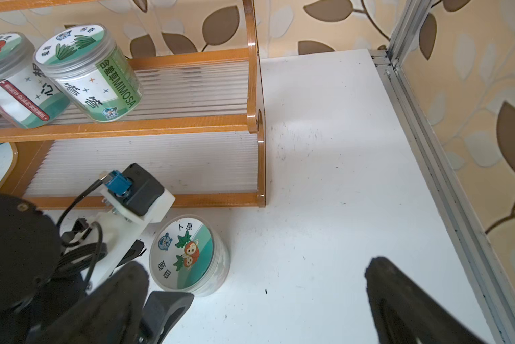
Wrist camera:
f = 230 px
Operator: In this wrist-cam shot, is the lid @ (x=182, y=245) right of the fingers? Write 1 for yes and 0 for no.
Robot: 0
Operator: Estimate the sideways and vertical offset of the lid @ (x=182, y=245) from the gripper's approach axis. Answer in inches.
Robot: Go 3.4 in left and 5.5 in down.
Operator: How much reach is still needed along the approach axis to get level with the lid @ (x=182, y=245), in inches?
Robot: Around 5.3 in forward.
